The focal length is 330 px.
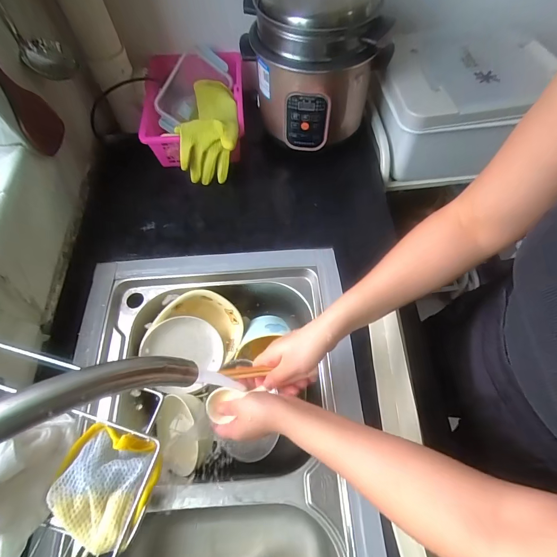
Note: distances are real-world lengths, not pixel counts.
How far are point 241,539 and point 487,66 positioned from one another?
986 mm

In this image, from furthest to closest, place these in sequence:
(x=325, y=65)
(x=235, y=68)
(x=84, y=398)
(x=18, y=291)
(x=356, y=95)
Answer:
1. (x=235, y=68)
2. (x=356, y=95)
3. (x=325, y=65)
4. (x=18, y=291)
5. (x=84, y=398)

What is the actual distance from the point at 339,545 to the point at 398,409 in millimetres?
192

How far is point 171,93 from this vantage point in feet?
2.26

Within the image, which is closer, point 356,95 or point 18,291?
point 18,291

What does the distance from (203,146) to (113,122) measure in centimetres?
27.6

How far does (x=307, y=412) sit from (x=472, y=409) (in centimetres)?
21.3

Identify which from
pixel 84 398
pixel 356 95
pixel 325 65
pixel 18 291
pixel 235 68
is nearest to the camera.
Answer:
pixel 84 398

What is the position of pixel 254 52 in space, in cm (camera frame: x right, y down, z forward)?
(-4.3, -40.6, 59.3)

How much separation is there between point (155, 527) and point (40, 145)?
2.157 feet

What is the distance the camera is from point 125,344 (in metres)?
0.57

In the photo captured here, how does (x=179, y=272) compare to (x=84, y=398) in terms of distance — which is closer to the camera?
(x=84, y=398)

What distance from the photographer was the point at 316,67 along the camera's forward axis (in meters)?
0.54

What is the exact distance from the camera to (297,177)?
0.69 metres

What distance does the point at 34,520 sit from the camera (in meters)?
0.25

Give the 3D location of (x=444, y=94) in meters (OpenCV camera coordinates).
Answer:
(0.303, -0.336, 0.603)

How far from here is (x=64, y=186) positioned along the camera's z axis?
1.996 feet

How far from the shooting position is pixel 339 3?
507 mm

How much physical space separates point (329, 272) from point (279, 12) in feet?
1.37

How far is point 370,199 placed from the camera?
70.4cm

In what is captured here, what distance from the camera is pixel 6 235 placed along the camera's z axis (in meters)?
0.47

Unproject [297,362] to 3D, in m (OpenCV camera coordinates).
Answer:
(0.023, 0.099, 0.388)

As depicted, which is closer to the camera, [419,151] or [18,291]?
[18,291]
